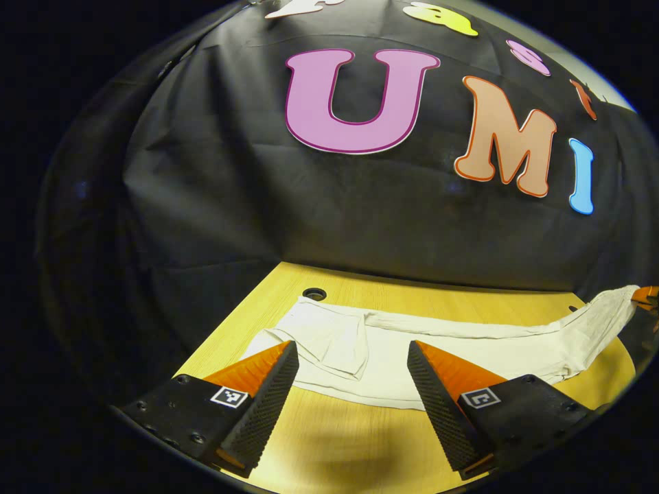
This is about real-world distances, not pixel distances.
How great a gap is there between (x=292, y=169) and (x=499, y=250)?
0.55m

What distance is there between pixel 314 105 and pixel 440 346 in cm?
58.6

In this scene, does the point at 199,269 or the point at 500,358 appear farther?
the point at 199,269

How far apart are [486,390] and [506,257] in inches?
21.20

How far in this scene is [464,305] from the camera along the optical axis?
44.1 cm

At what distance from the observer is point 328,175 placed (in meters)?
0.45

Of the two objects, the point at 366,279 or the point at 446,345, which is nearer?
the point at 446,345

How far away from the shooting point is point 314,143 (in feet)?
1.36

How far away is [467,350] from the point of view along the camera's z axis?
0.973 ft

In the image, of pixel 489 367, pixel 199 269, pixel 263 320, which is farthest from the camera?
pixel 199 269

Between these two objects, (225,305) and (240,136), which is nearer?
(240,136)

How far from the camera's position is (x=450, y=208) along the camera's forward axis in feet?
1.38

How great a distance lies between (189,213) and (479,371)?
2.040ft

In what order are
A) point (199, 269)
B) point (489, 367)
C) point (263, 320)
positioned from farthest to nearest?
point (199, 269) > point (263, 320) > point (489, 367)

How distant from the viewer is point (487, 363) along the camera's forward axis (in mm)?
257

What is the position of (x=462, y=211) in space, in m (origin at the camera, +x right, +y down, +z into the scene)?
(0.291, -0.092, 0.416)

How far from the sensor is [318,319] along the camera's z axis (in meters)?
0.40

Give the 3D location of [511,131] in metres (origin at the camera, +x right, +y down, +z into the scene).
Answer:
(0.392, -0.304, 0.293)

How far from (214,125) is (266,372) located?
0.58m

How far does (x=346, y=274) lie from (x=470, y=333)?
34.6 centimetres

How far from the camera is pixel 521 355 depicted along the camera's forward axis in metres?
0.25

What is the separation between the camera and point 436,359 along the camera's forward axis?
0.343 ft

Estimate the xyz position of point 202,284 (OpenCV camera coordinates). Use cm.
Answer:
(-36.1, 11.5, 54.0)
